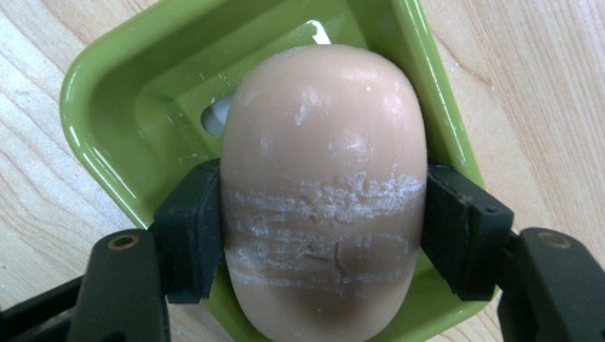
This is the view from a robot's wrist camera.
Find the distance between the spot at [73, 173] and the spot at [552, 63].
(A) 0.104 m
(B) 0.058 m
(C) 0.188 m
C
Give an estimate of the distance between the spot at [364, 275] and the spot at [291, 217].
(A) 0.023 m
(B) 0.108 m
(C) 0.050 m
(D) 0.011 m
A
Find the distance between the spot at [346, 210] and the camera.
(A) 0.110 m
(B) 0.276 m
(C) 0.069 m
(D) 0.174 m
C
The spot at [73, 173] closer than the spot at [380, 184]?
(A) Yes
(B) No
B
Where along the depth axis is the spot at [444, 111], counting from the camera?
(A) 0.321 m
(B) 0.046 m
(C) 0.088 m
(D) 0.168 m
C
What's the distance from my viewpoint to the spot at [291, 217]?
(A) 0.070 m
(B) 0.049 m
A
Tell me the distance from the viewpoint to the spot at [552, 63].
(A) 0.497 m
(B) 0.122 m
(C) 0.060 m
(D) 0.246 m
B
Along the viewing direction, how far away is the spot at [364, 275]?
(A) 0.036 m
(B) 0.052 m
(C) 0.025 m
(D) 0.074 m
D
